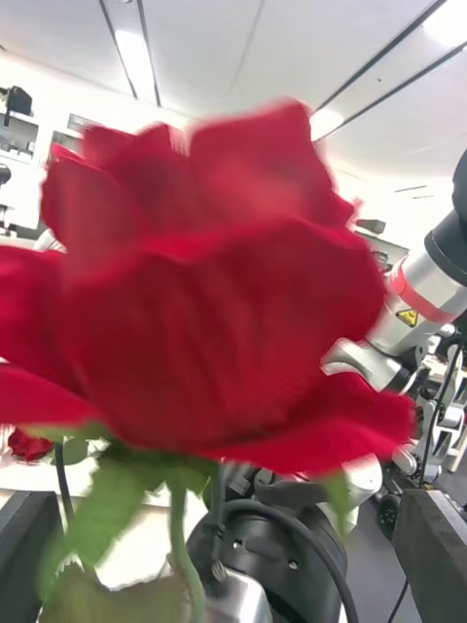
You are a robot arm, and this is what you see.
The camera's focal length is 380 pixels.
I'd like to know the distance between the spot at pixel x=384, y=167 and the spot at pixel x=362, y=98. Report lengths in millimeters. Roughly 1449 millimeters in a straight line.
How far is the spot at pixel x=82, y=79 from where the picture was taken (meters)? Approximately 4.784 meters.
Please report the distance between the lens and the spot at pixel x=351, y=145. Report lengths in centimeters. Depth: 444.8 centimeters.
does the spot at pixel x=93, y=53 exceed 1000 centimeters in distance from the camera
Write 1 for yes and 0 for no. 0
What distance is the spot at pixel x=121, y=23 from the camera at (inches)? About 135.4 inches.
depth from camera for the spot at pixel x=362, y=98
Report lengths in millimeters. The depth is 3509 millimeters.
